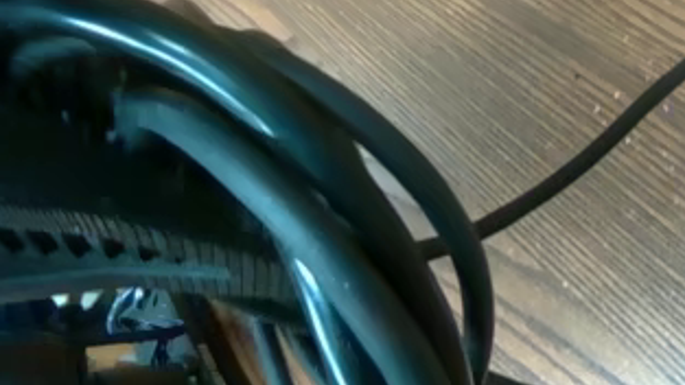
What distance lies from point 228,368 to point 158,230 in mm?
404

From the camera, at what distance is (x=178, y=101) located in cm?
7.5

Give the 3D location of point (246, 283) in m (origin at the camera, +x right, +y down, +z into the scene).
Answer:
(-0.012, 0.012, 0.096)

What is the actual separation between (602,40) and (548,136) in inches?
1.85

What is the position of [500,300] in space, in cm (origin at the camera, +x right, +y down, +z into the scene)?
(7.1, 4.9, 31.3)

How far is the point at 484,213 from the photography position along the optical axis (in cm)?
32.4

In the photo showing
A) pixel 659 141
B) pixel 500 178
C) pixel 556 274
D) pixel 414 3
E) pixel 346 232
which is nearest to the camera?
pixel 346 232

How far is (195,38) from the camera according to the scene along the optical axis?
2.85 inches

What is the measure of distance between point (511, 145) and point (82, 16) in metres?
0.260

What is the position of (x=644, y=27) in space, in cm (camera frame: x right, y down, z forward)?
(11.9, -6.5, 26.2)

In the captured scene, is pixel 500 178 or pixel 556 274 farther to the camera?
pixel 500 178

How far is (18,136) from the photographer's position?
0.082 metres

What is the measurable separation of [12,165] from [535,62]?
0.261 meters

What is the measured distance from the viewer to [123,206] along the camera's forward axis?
0.085 meters

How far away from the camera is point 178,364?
47.4cm

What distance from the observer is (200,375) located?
1.546 ft

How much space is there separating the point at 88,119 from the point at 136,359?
0.421 m

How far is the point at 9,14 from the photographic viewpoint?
80 millimetres

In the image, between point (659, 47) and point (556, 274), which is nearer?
point (659, 47)

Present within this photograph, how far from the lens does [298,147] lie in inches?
2.69

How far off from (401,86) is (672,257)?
181 millimetres

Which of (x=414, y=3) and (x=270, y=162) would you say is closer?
(x=270, y=162)

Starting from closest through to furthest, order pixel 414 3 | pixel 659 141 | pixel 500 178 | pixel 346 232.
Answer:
pixel 346 232
pixel 659 141
pixel 500 178
pixel 414 3
